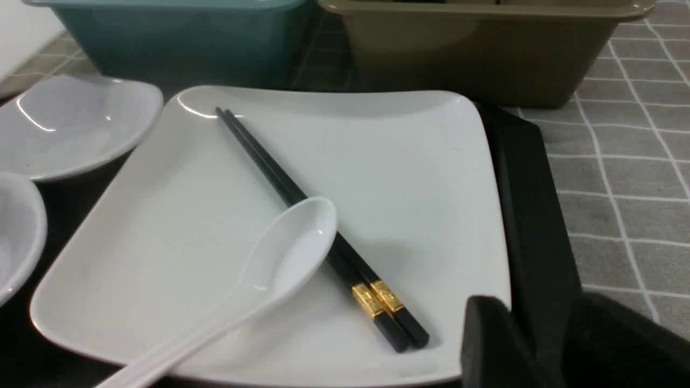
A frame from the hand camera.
Query: Find out if pixel 635,19 is farther than 200 mm from the camera
Result: yes
Query: How far from the camera would you say pixel 501,220 is? Tell me briefly.
Result: Maybe 264 mm.
Query: How far from the camera would you say pixel 528,216 is? Answer in a sentence.
Result: It's roughly 258 mm from the lens.
Query: How far away from the viewer does pixel 186,27 sit? Tell me briefly.
Result: Maybe 367 mm.
Query: I want to know how far pixel 622,184 is from pixel 332,373. Tell me briefly.
Result: roughly 226 mm
Query: Quick one: pixel 332,373 nearer the lens than pixel 16,239?
Result: yes
Query: Distance between pixel 186,27 and pixel 635,19 please
Tell me briefly.
Result: 307 mm or so.
